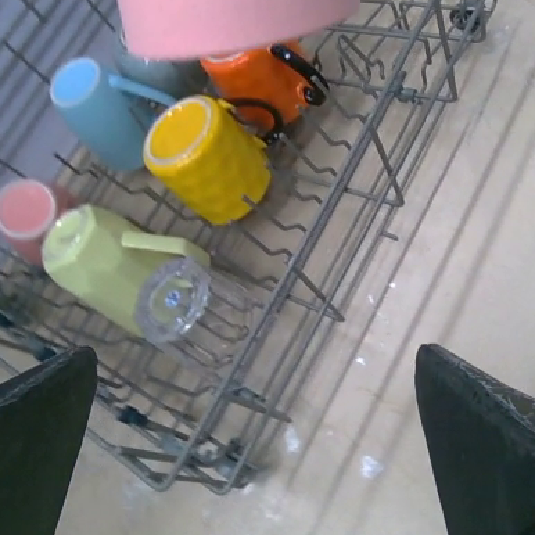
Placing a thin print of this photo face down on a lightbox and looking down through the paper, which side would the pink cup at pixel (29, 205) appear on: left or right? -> Right.
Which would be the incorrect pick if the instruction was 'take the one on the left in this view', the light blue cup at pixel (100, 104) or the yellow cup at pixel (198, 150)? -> The yellow cup.
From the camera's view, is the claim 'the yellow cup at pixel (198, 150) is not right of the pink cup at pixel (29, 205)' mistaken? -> Yes.
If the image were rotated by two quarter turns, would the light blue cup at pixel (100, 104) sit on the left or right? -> Right.
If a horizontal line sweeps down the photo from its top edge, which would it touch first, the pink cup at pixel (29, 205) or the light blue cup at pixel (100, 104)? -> The light blue cup.
